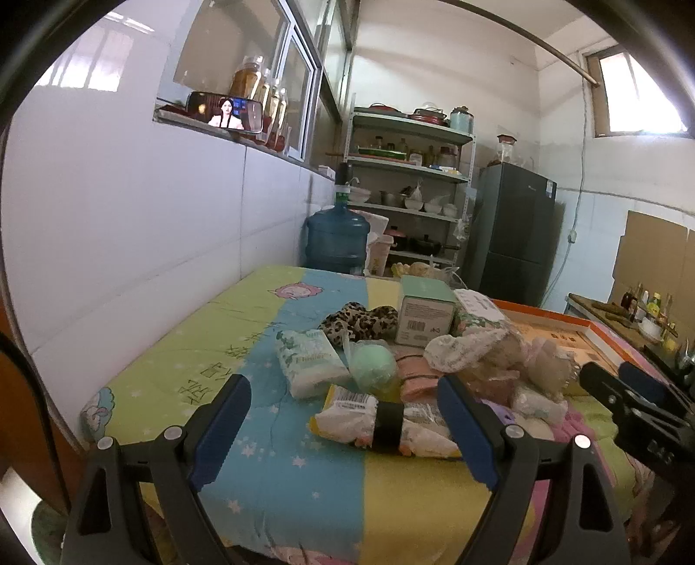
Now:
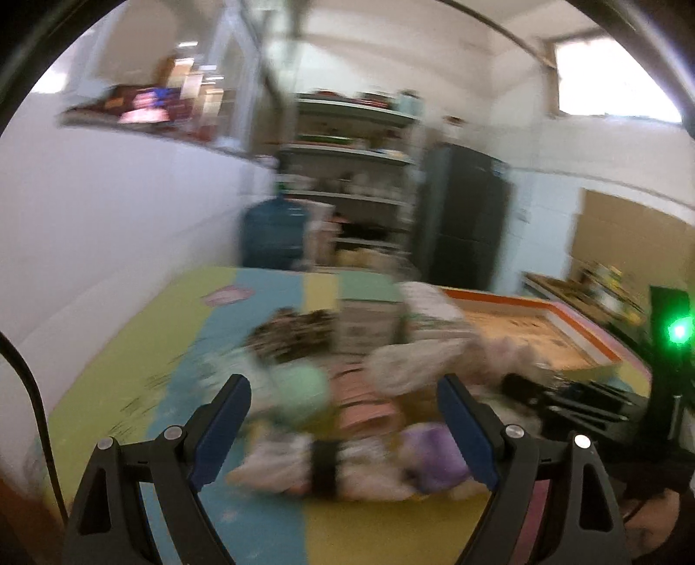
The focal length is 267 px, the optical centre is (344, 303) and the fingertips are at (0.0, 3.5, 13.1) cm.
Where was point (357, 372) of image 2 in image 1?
[415, 357]
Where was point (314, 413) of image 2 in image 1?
[381, 381]
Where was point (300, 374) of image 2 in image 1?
[372, 349]
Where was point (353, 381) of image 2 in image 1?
[412, 363]
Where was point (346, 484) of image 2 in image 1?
[403, 437]
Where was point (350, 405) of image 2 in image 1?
[411, 378]
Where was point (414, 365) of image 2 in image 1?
[464, 347]
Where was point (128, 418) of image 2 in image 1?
[207, 379]
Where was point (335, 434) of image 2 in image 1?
[397, 400]
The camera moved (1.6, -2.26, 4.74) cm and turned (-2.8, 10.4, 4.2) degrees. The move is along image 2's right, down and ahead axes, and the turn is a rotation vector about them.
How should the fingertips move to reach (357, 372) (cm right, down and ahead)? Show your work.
In image 1: (415, 357)
Lens distortion: small
Without the rotation = (415, 357) rotated by (2.8, -10.4, -4.2) degrees = (368, 339)
Disparity in y = 339 − 372 = -33 px
Pixels from centre = 339 − 303 = 36 px
Depth = (focal length × move down − pixels from centre × move ahead) / disparity = (267 × (-2.26) − 36 × 4.74) / (-33) = (-603.42 − 170.64) / (-33) = -774.06 / (-33) = 23.5 cm
Right of the camera = (x − centre x) × depth / focal length = (357 − 344) × 23.5 / 267 = 1.1 cm
Down from the camera = (y − centre y) × depth / focal length = (372 − 303) × 23.5 / 267 = 6.1 cm
From the fingertips = (right, down, depth) − fingertips = (1.1, 6.1, 23.5) − (0.0, 3.5, 13.1) = (1.1, 2.6, 10.4) cm
Between the fingers? no
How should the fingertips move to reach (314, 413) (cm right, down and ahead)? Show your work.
In image 1: (381, 381)
Lens distortion: too large to triangulate
Estimated depth ≈ 17.4 cm
Right of the camera ≈ -2.1 cm
Down from the camera ≈ 7.7 cm
From the fingertips = (right, down, depth) − fingertips = (-2.1, 7.7, 17.4) − (0.0, 3.5, 13.1) = (-2.1, 4.2, 4.3) cm
Between the fingers? no
